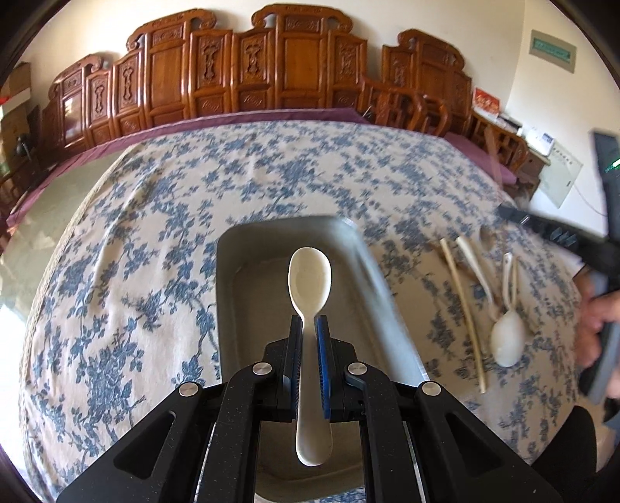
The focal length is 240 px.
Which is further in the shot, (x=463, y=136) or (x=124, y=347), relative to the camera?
(x=463, y=136)

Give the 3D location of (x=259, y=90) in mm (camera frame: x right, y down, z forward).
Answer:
(-255, -872, 950)

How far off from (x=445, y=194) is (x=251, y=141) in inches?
16.06

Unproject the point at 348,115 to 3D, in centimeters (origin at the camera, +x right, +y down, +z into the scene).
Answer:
(18.9, -73.0, 100.0)

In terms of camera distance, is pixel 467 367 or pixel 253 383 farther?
pixel 467 367

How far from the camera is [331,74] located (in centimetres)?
95.0

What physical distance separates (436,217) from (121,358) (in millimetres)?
443

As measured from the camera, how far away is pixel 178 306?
20.1 centimetres

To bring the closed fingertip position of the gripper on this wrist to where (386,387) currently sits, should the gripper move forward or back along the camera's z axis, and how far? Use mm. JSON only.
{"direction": "back", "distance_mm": 62}

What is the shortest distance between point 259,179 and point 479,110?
70.01 inches

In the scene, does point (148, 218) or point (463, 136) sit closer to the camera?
point (148, 218)

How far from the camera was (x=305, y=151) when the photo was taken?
429 millimetres

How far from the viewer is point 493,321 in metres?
0.215

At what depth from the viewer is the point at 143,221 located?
0.898 ft

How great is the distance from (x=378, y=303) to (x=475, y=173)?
57.1cm

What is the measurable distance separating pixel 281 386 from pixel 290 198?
0.280m

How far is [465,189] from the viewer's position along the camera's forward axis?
417mm

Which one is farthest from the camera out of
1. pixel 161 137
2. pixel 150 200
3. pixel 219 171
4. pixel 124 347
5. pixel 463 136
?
pixel 463 136

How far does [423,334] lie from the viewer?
8.03 inches

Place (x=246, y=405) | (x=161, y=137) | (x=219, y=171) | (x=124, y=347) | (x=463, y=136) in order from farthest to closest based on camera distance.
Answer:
(x=463, y=136) > (x=161, y=137) > (x=219, y=171) > (x=124, y=347) > (x=246, y=405)

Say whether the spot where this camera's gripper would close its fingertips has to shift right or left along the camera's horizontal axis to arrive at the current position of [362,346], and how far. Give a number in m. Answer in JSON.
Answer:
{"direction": "right", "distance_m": 0.045}

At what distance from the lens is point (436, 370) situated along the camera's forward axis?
0.591ft

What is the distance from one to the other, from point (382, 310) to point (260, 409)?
13.3 centimetres

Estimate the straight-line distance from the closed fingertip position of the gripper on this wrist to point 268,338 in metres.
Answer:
0.075

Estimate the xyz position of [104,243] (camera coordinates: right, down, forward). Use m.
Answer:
(-0.280, -0.026, 0.235)

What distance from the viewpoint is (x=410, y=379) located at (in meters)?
0.141

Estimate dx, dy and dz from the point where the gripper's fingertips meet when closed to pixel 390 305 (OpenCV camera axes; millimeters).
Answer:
(58, -4, 30)
